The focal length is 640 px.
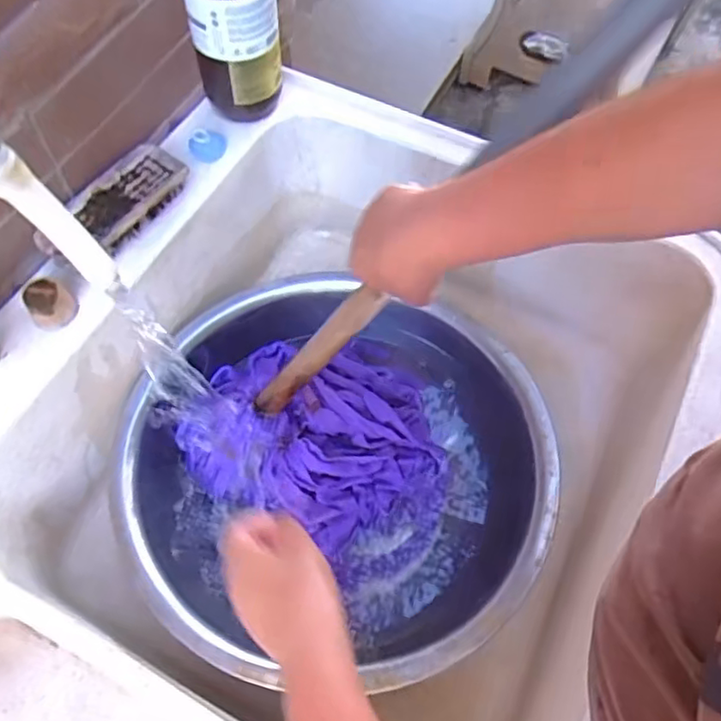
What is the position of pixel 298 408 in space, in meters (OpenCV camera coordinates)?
(-0.063, 0.048, 0.645)

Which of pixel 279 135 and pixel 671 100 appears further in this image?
pixel 279 135

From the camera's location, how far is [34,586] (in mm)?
527

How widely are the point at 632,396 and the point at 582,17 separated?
122.3cm

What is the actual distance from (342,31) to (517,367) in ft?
4.877

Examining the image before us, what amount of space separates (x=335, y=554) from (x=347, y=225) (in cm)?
41.4

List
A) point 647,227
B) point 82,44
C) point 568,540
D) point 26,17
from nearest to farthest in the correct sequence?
point 647,227
point 26,17
point 82,44
point 568,540

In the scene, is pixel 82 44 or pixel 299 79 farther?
pixel 299 79

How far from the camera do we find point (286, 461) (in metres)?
0.622

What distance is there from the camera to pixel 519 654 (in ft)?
2.097

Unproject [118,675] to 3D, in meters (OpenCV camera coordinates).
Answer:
(-0.187, 0.243, 0.492)

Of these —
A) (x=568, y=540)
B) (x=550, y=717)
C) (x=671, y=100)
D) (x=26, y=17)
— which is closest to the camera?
(x=671, y=100)

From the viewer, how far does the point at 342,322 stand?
0.551 metres

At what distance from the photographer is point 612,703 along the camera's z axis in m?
0.350

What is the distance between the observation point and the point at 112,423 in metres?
0.635

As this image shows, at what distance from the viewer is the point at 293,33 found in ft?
5.777

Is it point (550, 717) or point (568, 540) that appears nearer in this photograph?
point (550, 717)

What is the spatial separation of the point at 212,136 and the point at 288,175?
0.339ft

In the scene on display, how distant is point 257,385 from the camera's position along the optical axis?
655 mm

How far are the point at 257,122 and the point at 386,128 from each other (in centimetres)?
13.9

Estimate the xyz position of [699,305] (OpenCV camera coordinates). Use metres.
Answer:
(0.368, -0.060, 0.692)

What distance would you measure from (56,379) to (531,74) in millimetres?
1587

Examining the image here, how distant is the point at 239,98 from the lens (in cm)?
64.1
